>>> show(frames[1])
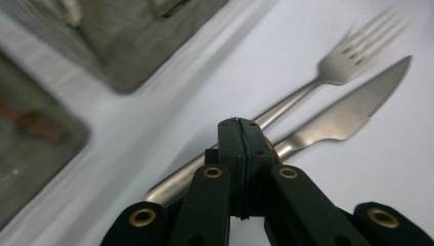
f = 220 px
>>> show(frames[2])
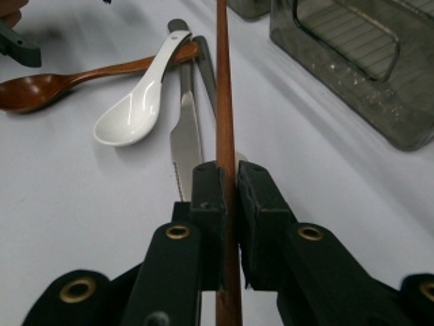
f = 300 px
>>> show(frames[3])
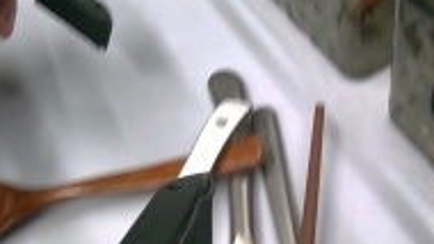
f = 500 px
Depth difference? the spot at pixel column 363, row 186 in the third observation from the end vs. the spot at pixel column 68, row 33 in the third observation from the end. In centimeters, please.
about 2.6 centimeters
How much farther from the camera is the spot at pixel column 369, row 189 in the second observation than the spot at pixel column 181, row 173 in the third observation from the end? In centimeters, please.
6.3 centimeters
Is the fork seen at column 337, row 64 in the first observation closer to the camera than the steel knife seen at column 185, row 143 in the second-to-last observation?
yep
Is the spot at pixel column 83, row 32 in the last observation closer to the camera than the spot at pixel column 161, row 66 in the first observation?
nope
